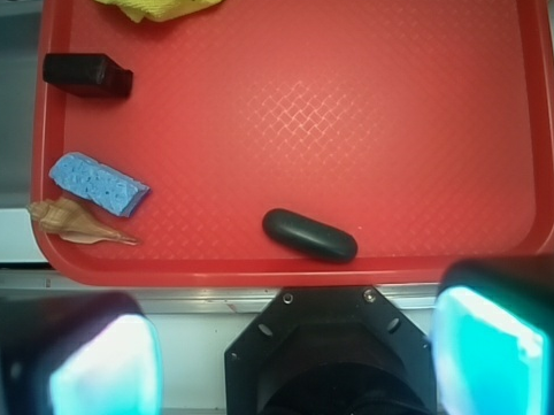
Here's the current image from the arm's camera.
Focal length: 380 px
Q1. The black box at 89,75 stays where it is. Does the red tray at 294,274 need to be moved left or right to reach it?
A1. Left

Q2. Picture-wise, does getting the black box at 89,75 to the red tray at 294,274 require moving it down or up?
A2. Down

